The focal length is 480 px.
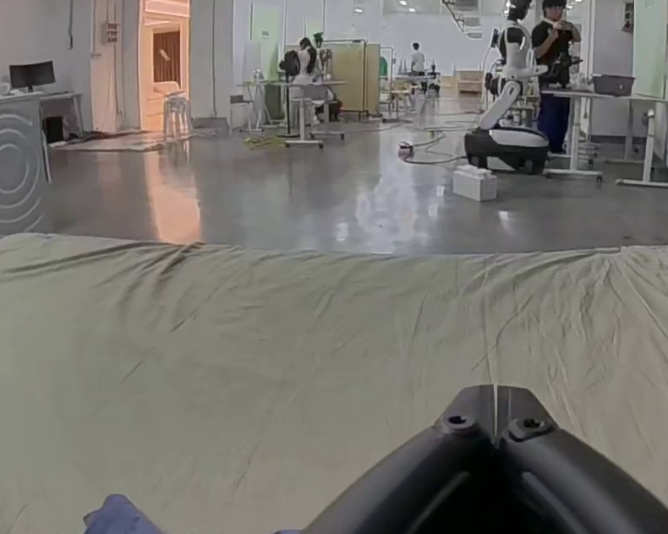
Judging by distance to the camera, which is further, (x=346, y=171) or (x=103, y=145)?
(x=103, y=145)

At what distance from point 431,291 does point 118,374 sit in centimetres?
51.7

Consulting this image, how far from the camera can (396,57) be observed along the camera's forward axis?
261.01 inches

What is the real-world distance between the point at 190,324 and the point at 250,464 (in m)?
0.340

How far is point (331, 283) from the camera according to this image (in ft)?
2.919

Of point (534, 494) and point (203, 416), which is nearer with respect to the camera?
point (534, 494)

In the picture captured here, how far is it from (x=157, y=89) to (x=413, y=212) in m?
6.072

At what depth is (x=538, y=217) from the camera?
105.44 inches

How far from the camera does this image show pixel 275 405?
573 mm

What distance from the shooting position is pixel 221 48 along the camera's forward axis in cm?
677.6

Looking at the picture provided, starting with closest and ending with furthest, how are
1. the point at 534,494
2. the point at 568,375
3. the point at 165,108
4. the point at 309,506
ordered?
the point at 534,494 < the point at 309,506 < the point at 568,375 < the point at 165,108

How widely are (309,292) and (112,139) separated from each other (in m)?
7.040

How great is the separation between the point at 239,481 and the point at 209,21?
7.542 meters

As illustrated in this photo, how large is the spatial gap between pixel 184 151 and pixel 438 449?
6.035 meters

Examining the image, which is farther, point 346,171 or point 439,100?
point 439,100

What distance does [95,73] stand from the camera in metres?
6.756

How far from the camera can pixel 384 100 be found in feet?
22.087

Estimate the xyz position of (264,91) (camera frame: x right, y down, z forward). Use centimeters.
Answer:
(-110.8, -245.2, 671.5)

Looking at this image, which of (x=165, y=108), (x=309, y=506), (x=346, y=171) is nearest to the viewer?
(x=309, y=506)

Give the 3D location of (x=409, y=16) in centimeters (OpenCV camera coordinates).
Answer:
(95.2, -368.4, 641.2)

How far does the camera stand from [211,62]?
6.860 meters

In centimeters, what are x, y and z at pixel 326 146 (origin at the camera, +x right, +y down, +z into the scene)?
(-11.3, -136.0, 545.8)

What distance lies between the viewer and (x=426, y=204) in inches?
124.43
